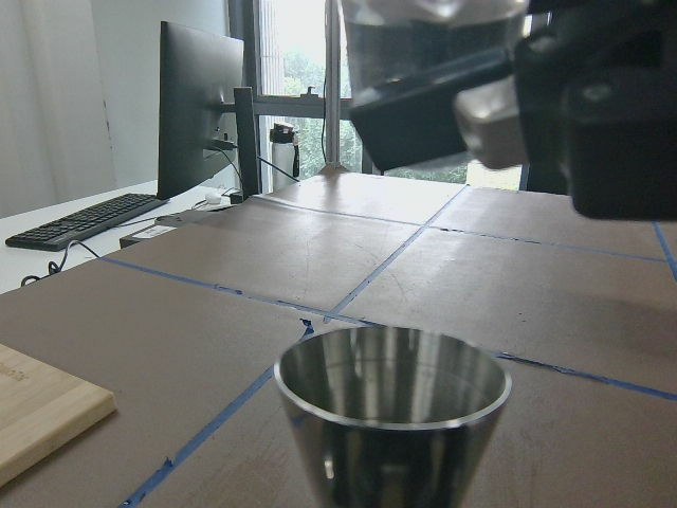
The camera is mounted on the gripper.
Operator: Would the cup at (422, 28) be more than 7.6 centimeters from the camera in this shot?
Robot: yep
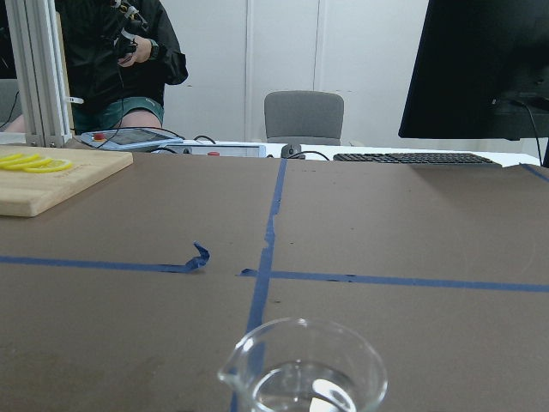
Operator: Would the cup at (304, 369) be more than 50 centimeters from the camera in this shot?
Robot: nope
